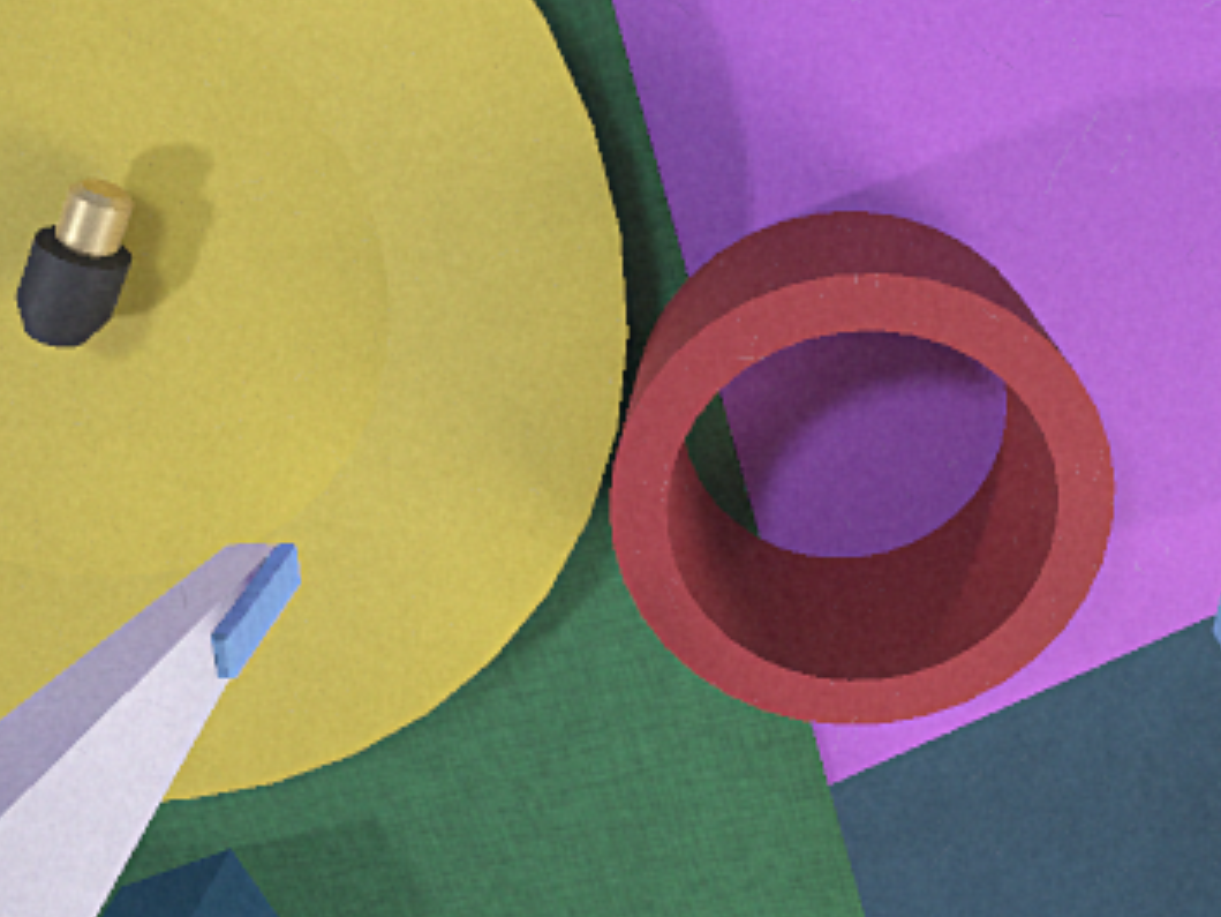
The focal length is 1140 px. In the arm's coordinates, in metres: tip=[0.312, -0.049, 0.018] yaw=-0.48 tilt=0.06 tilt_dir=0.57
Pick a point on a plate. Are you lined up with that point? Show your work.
Plate: pixel (278, 164)
Going straight down, the gripper lands at: (755, 324)
Error right in the image: about -0.103 m
Error up in the image: about 0.016 m
Image right, in the arm's axes = (cos(yaw), sin(yaw)) = (cos(-0.48), sin(-0.48)) = (0.887, -0.462)
Image up, in the arm's axes = (-sin(yaw), cos(yaw)) = (0.462, 0.887)
Move = error right * image right + error up * image up = -0.103 * (0.887, -0.462) + 0.016 * (0.462, 0.887) = (-0.084, 0.062) m
New position = tip + move = (0.312, -0.049) + (-0.084, 0.062) = (0.228, 0.013) m
Distance to move = sqrt((-0.084)^2 + 0.062^2) = 0.104 m
Lined up (within 0.02 m)? 0.104 >= 0.02, so no
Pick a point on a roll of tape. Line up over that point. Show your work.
Roll of tape: pixel (897, 600)
Going straight down, the gripper lands at: (755, 324)
Error right in the image: about 0.035 m
Error up in the image: about -0.073 m
Image right, in the arm's axes = (cos(yaw), sin(yaw)) = (cos(-0.48), sin(-0.48)) = (0.887, -0.462)
Image up, in the arm's axes = (-sin(yaw), cos(yaw)) = (0.462, 0.887)
Move = error right * image right + error up * image up = 0.035 * (0.887, -0.462) + (-0.073) * (0.462, 0.887) = (-0.003, -0.081) m
New position = tip + move = (0.312, -0.049) + (-0.003, -0.081) = (0.309, -0.130) m
Distance to move = sqrt((-0.003)^2 + (-0.081)^2) = 0.081 m
Lined up already (within 0.02 m)? 0.081 >= 0.02, so no
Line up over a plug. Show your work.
Plug: pixel (77, 268)
Going straight down, the gripper lands at: (755, 324)
Error right in the image: about -0.138 m
Error up in the image: about -0.003 m
Image right, in the arm's axes = (cos(yaw), sin(yaw)) = (cos(-0.48), sin(-0.48)) = (0.887, -0.462)
Image up, in the arm's axes = (-sin(yaw), cos(yaw)) = (0.462, 0.887)
Move = error right * image right + error up * image up = -0.138 * (0.887, -0.462) + (-0.003) * (0.462, 0.887) = (-0.124, 0.061) m
New position = tip + move = (0.312, -0.049) + (-0.124, 0.061) = (0.188, 0.012) m
Distance to move = sqrt((-0.124)^2 + 0.061^2) = 0.138 m
Lined up already (within 0.02 m)? 0.138 >= 0.02, so no
